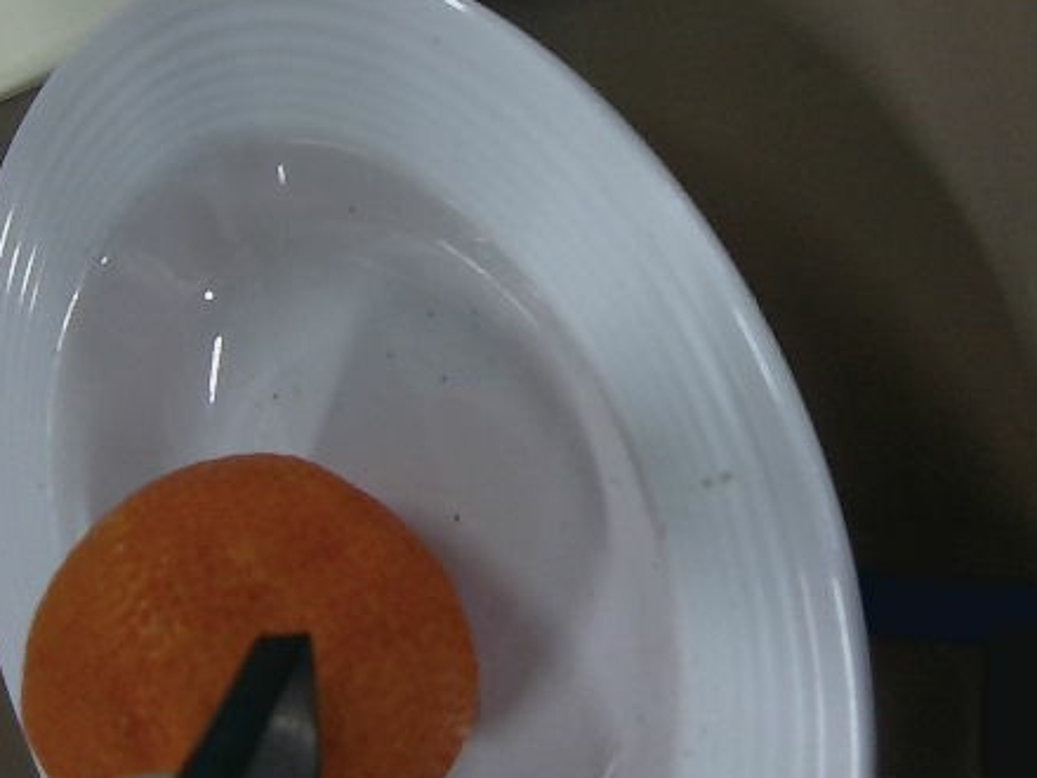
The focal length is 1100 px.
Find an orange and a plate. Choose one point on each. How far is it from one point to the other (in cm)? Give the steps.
Orange: at (234, 550), depth ≈ 17.4 cm
Plate: at (312, 215), depth ≈ 20.6 cm
Gap across the image ≈ 5.5 cm
Depth gap = 20.6 - 17.4 = 3.2 cm
Straight-line distance = sqrt(gap across the image^2 + depth gap^2) = sqrt(5.5^2 + 3.2^2) = 6.4 cm
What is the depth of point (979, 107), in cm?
15.1
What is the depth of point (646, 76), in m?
0.181
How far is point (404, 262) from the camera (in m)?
0.202
